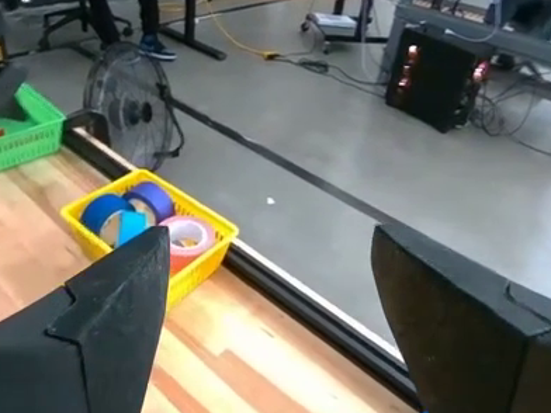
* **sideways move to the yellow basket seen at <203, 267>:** 0.043 metres left
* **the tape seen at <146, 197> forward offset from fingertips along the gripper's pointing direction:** 0.353 metres
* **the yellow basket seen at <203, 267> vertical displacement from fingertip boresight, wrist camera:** 0.196 metres down
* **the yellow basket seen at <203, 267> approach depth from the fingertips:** 0.288 metres
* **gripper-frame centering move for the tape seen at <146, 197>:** 0.107 metres left, then 0.150 metres down
